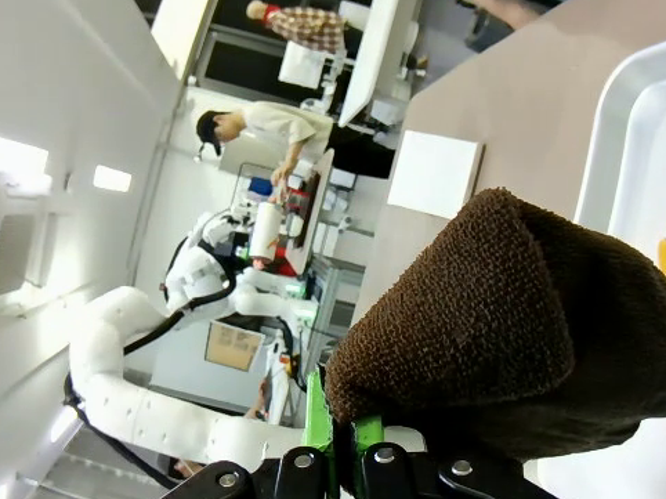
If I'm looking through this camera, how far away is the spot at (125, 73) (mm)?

3487

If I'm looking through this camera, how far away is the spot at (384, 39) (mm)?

1717

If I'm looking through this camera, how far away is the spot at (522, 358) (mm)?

105

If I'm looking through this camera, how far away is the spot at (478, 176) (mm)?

642

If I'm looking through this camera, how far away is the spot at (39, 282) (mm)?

2813

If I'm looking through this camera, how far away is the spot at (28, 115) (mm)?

2327

